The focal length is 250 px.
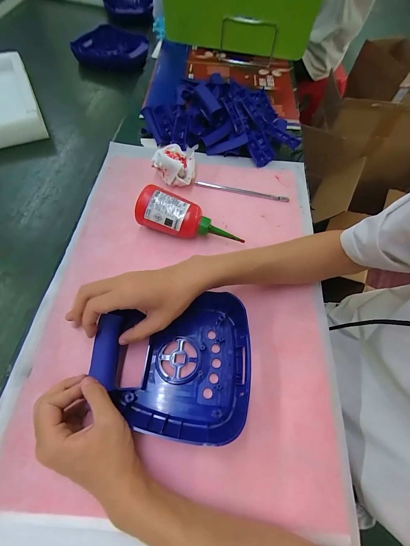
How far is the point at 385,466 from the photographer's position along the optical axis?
28.0 centimetres

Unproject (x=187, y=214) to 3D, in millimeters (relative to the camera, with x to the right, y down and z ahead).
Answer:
(-27, -90, 387)

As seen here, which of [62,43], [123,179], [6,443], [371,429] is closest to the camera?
[6,443]

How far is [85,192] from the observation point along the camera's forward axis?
1.500 ft

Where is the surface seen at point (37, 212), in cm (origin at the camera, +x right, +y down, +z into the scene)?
(-29.5, -10.7, 44.5)

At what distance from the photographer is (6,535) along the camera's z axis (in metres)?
0.242

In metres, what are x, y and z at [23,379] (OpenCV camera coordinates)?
(-0.215, 0.126, 0.300)

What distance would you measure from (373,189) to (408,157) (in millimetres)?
168

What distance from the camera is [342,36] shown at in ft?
3.603

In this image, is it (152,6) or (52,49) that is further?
(52,49)

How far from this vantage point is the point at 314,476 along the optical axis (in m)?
0.273

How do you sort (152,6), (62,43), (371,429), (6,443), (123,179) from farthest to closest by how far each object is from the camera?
(62,43)
(152,6)
(123,179)
(371,429)
(6,443)

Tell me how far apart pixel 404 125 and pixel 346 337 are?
3.364 ft

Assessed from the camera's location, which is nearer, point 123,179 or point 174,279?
point 174,279

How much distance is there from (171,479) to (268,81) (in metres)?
0.857

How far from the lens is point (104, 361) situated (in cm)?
28.4

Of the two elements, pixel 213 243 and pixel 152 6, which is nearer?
pixel 213 243

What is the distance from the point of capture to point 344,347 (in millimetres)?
419

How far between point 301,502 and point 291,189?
0.471 metres

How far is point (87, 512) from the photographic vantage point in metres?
0.253

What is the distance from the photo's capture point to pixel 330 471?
0.906 ft

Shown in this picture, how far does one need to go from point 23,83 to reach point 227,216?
573mm

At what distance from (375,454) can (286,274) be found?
23.2cm
